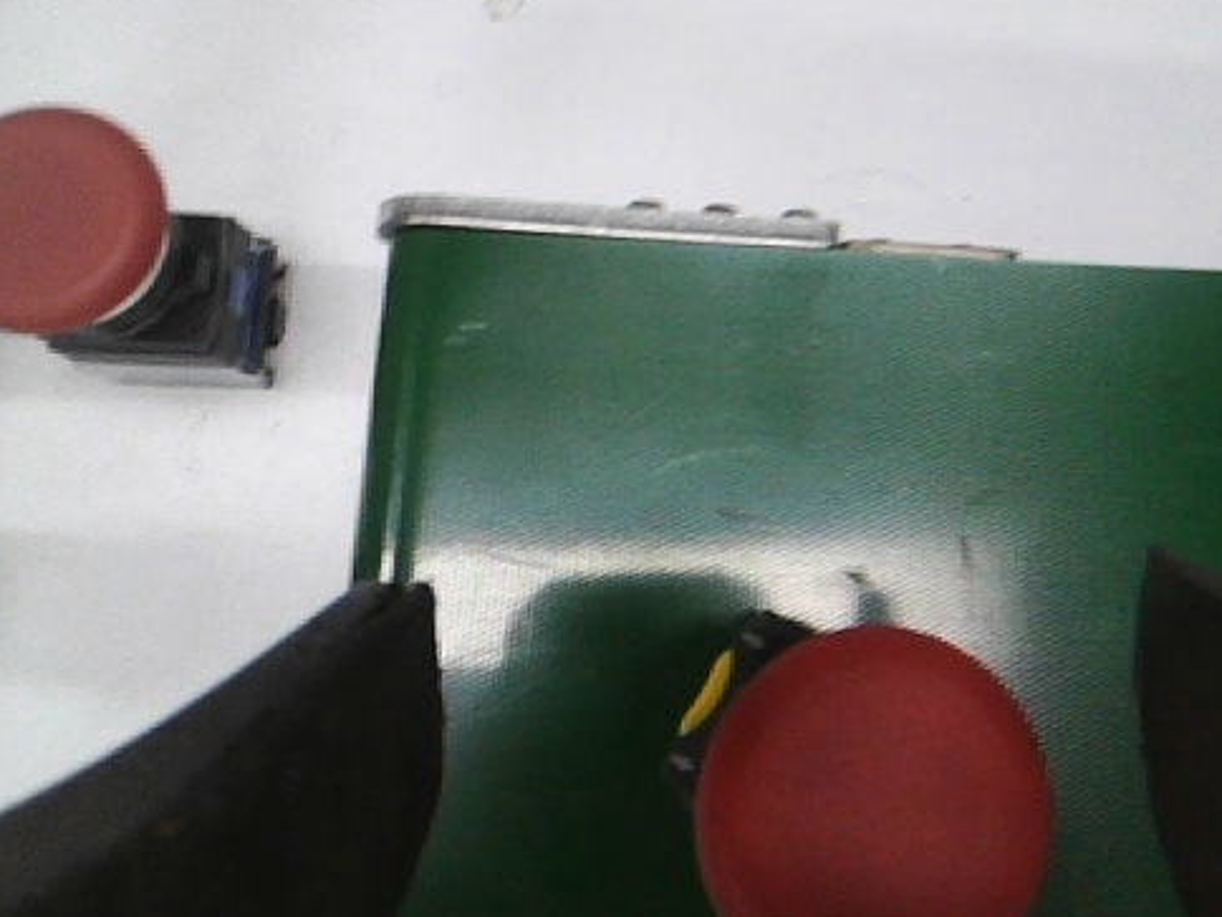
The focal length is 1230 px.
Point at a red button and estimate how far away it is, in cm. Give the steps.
Position in the image: (69, 188)
Endpoints: (71, 109), (71, 327)
Size in the image = 327 - 109 = 218 px
Actual size ≈ 3.7 cm
Depth = focal length × actual size / size in the image = 1230 × 3.7 / 218 = 20.9 cm
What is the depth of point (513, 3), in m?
0.298
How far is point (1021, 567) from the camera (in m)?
0.211
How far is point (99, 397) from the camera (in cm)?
27.3
